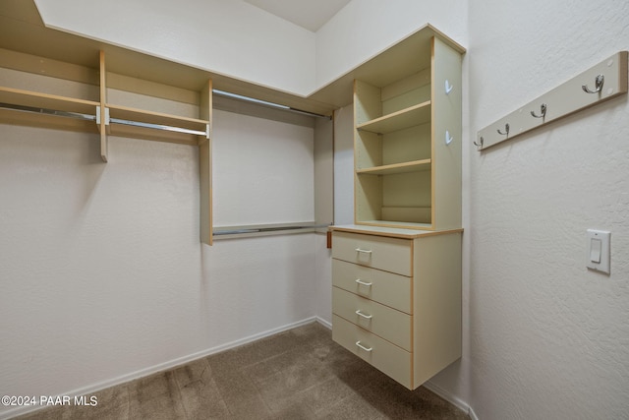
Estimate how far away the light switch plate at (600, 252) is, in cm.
77.8
